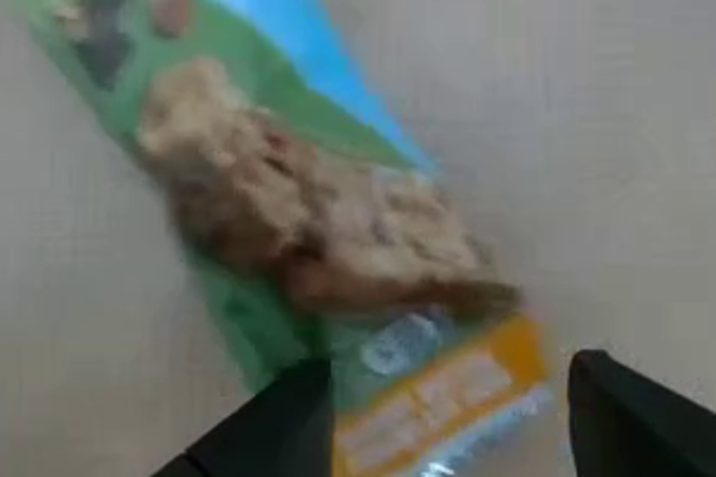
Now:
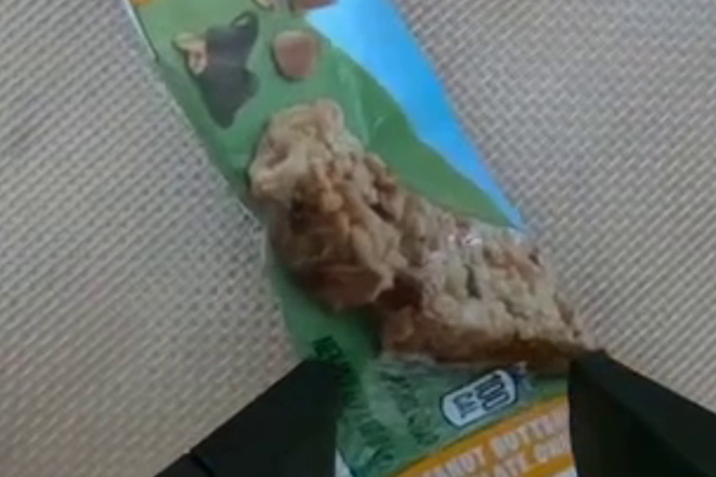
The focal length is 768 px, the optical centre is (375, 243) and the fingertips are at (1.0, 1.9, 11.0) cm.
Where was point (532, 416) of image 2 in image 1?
[457, 359]
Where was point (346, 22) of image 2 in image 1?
out of view
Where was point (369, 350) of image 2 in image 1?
[278, 307]
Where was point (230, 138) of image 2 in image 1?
[115, 101]
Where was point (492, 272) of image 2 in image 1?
[398, 217]
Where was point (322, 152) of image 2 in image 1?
[207, 110]
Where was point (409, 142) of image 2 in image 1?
[300, 91]
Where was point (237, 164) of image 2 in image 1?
[125, 128]
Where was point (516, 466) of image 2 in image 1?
[445, 410]
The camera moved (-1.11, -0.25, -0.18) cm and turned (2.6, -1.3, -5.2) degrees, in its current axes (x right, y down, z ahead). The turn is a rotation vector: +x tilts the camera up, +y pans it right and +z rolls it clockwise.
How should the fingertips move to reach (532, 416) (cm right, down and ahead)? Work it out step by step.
Match in image 1: (457, 359)
Lens distortion: small
Corrected for the turn = (457, 359) rotated by (-2.6, 1.3, 5.2) degrees = (463, 403)
Disparity in x = 463 − 532 = -69 px
Pixels from centre = 463 − 375 = 88 px
Depth = (focal length × move right − pixels from centre × move ahead) ÷ disparity = (768 × (-1.11) − 88 × (-0.18)) ÷ (-69) = (-852.48 − (-15.84)) ÷ (-69) = -836.64 ÷ (-69) = 12.1 cm
Right of the camera = (x − centre x) × depth ÷ focal length = (532 − 375) × 12.1 ÷ 768 = 2.5 cm
Down from the camera = (y − centre y) × depth ÷ focal length = (416 − 243) × 12.1 ÷ 768 = 2.7 cm
From the fingertips = (right, down, depth) − fingertips = (2.5, 2.7, 12.1) − (1.0, 1.9, 11.0) = (1.5, 0.8, 1.1) cm
Is that point where the fingertips would close? maybe
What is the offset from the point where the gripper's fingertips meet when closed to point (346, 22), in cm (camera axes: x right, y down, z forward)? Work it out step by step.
Match in image 1: out of view, so can't triangulate
Depth by eye ≈ 10.8 cm
Right of the camera = (x − centre x) × depth ÷ focal length = (346 − 375) × 10.8 ÷ 768 = -0.4 cm
Down from the camera = (y − centre y) × depth ÷ focal length = (22 − 243) × 10.8 ÷ 768 = -3.1 cm
From the fingertips = (right, down, depth) − fingertips = (-0.4, -3.1, 10.8) − (1.0, 1.9, 11.0) = (-1.4, -5.0, -0.2) cm
Is that point where the fingertips would close? no
